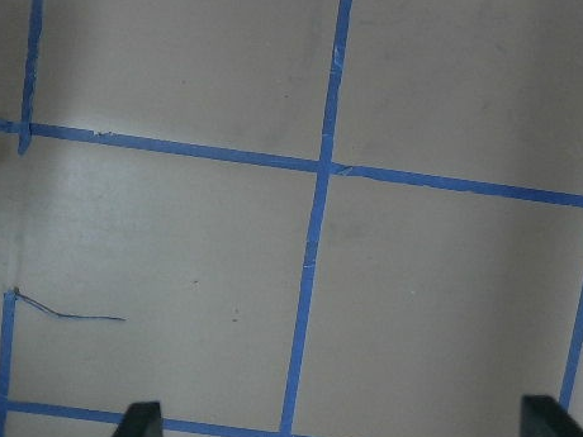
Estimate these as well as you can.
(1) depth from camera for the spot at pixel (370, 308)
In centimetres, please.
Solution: 51 centimetres.
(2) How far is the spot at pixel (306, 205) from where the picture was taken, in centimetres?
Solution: 49 centimetres.
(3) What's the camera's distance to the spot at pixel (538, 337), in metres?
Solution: 0.51 metres.
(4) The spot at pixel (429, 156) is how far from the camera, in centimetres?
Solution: 49 centimetres.
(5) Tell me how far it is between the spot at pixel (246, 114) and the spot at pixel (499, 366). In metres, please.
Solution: 0.31 metres.
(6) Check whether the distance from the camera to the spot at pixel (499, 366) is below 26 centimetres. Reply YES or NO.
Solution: NO.
